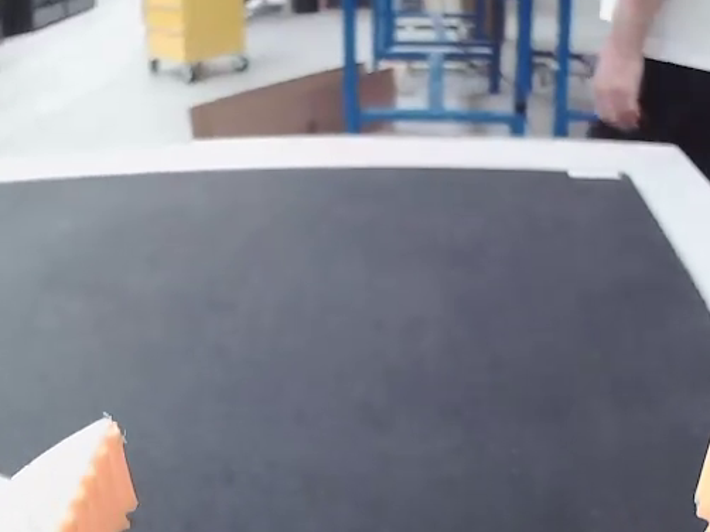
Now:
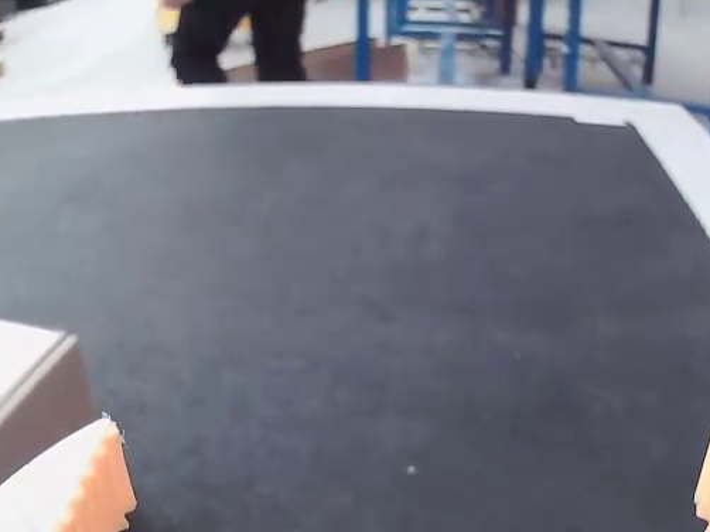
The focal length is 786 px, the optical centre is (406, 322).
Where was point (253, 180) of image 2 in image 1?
[245, 261]
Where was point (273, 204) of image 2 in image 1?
[266, 290]
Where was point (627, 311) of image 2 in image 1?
[626, 405]
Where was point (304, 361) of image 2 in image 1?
[305, 478]
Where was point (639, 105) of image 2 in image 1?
[634, 149]
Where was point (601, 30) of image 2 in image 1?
[591, 43]
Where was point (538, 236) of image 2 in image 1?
[535, 321]
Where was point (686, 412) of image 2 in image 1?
[684, 518]
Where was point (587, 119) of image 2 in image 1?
[581, 173]
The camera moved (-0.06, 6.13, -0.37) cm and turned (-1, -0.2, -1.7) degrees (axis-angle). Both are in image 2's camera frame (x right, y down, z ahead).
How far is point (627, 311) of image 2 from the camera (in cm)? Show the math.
In image 1: (626, 405)
Lens distortion: too large to triangulate
Depth by eye ≈ 52.8 cm
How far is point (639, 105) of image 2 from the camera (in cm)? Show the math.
In image 1: (634, 149)
Lens distortion: too large to triangulate
Depth by eye ≈ 105.1 cm
